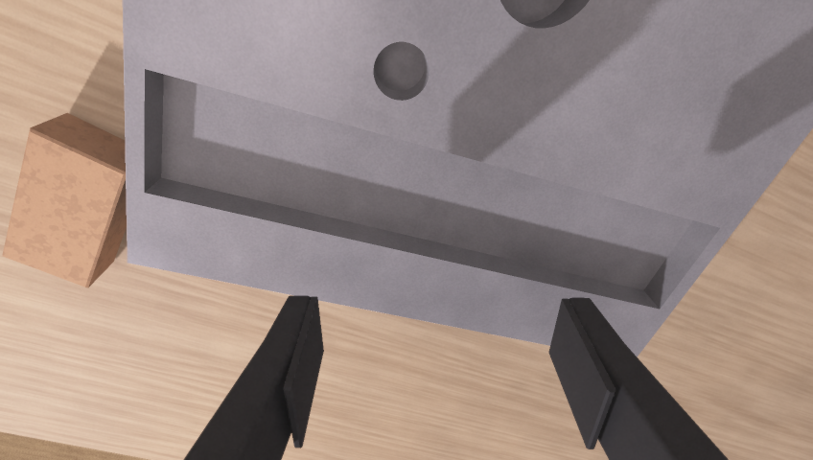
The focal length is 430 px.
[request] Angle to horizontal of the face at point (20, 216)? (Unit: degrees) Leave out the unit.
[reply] 0
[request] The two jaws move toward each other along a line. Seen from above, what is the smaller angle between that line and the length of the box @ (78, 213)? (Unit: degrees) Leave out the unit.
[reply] 58
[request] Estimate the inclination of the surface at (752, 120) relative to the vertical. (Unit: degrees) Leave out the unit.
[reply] 90
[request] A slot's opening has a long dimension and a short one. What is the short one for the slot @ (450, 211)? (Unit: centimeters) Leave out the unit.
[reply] 4
